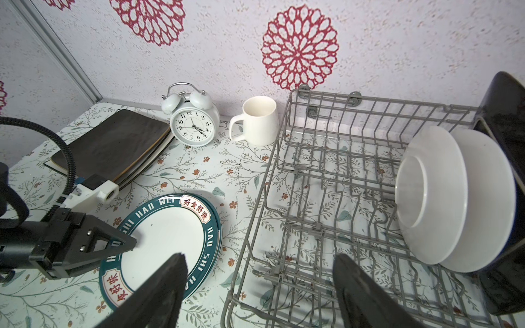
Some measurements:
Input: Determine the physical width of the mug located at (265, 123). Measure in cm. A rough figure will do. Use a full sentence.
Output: The true width of the mug located at (265, 123) is 10 cm.
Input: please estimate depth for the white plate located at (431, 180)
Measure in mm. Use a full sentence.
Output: Along the camera's viewing axis, the white plate located at (431, 180) is 239 mm out.
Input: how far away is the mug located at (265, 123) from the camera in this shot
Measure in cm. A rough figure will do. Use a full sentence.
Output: The distance between the lens and the mug located at (265, 123) is 42 cm.
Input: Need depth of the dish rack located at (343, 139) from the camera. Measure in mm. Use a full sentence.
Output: Seen from the camera, the dish rack located at (343, 139) lies at a depth of 478 mm.
